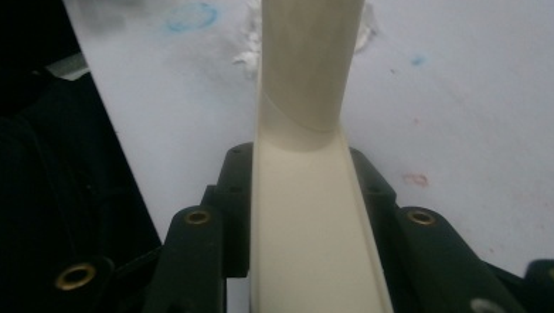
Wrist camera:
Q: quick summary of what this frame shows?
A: A smooth cream object with a flat channel-like part and a rounded upright part sits between black gripper fingers over a marked white tabletop.
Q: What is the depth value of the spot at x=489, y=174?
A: 19.1 cm.
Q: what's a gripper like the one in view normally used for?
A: It's used for grasping and holding objects so they can be moved.
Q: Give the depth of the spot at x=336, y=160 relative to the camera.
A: 9.0 cm.
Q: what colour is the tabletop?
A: White, with a few coloured marks
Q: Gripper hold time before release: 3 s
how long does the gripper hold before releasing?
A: 3 s
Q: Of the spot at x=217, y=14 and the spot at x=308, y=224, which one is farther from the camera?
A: The spot at x=217, y=14.
